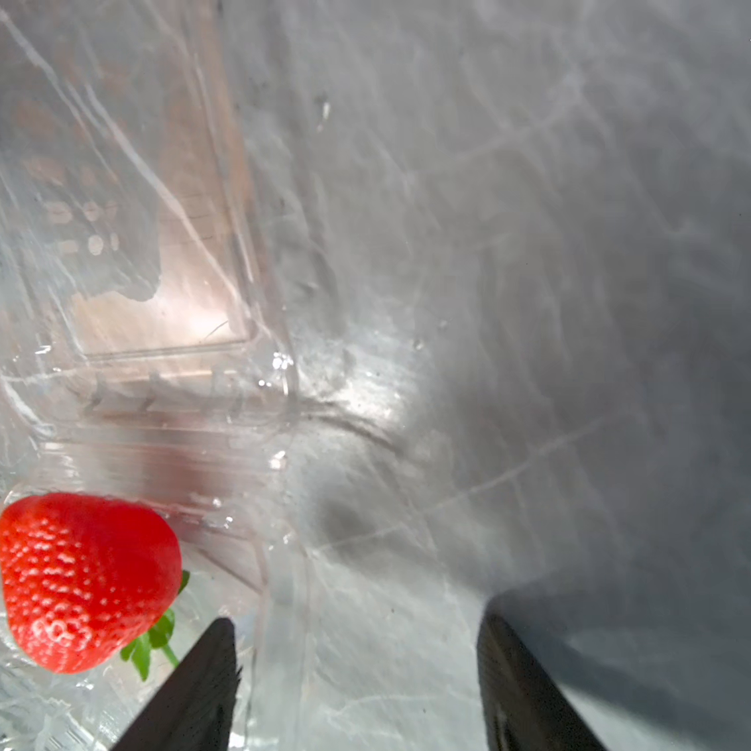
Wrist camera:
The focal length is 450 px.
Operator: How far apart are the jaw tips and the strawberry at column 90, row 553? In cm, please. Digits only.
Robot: 7.0
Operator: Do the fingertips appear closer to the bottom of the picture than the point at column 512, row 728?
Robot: no
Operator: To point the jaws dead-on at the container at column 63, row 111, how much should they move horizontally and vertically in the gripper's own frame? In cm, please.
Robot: 6.8 left, 9.5 up
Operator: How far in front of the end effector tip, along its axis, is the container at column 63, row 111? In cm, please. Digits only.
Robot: 5.3
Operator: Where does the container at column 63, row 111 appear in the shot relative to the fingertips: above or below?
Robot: above
